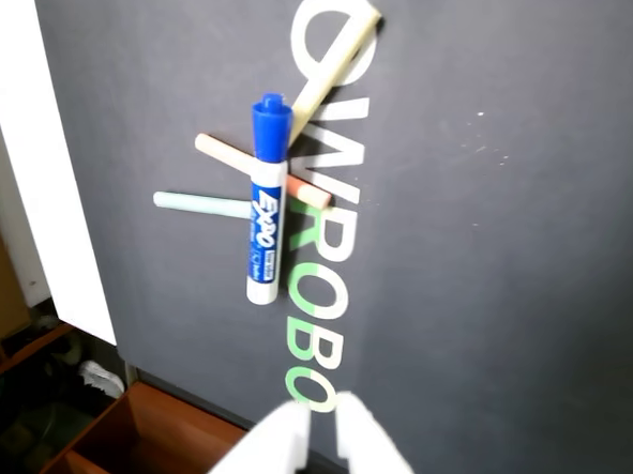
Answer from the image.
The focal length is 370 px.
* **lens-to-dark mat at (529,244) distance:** 163mm.
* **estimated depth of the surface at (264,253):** 199mm.
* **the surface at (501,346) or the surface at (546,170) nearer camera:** The surface at (546,170).
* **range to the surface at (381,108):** 165mm.
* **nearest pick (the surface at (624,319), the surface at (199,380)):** The surface at (624,319).
